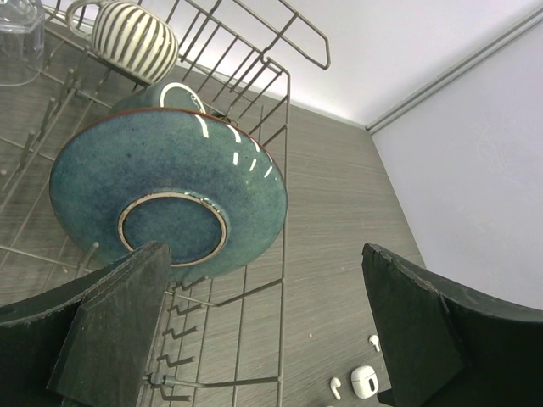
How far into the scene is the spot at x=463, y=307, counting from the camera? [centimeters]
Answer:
about 7.2 cm
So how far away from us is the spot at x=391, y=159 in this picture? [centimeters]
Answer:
about 104.7 cm
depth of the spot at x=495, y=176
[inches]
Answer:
about 33.1 in
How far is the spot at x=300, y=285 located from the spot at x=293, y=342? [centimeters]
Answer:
about 9.8 cm
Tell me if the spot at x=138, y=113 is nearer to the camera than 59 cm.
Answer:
yes
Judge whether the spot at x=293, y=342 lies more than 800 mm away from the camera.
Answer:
no
